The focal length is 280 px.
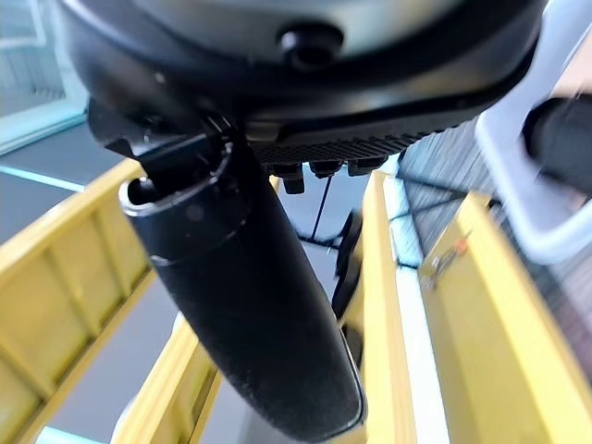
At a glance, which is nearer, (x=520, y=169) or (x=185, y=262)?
(x=185, y=262)

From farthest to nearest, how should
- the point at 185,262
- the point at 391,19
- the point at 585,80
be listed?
1. the point at 585,80
2. the point at 185,262
3. the point at 391,19

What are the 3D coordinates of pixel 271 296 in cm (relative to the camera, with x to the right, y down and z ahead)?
(-0.7, 1.7, 7.4)

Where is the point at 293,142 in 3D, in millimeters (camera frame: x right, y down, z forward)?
(-1, -22, 69)

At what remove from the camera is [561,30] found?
479 millimetres

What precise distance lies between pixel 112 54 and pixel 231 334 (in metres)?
0.067

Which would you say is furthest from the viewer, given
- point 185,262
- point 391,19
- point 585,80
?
point 585,80

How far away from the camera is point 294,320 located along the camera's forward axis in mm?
80

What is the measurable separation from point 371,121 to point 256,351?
68 mm

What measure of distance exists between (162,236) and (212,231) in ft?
0.037

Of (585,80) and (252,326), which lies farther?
(585,80)

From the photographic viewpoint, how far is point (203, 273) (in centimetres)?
6.8

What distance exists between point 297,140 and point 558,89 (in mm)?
706

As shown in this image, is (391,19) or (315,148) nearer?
(391,19)

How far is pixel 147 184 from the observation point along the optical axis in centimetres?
6.6

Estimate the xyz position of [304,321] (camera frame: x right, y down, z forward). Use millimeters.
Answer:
(3, 27, 82)

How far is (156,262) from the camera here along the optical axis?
0.068 meters

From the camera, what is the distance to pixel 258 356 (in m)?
0.081

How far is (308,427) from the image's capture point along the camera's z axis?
0.105 metres

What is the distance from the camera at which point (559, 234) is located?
389 millimetres

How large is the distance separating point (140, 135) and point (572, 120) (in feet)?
2.140

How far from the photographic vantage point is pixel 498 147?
1.790 ft

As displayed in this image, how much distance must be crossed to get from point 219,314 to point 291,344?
24mm
